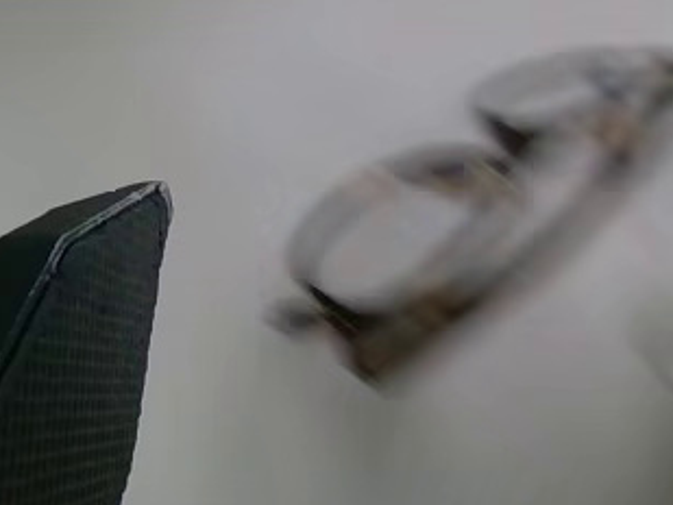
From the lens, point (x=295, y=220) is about 0.200 meters away.
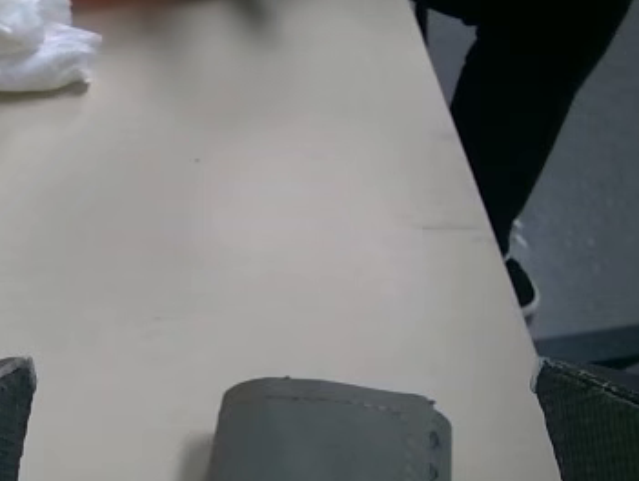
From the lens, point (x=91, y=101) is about 0.291 meters away.
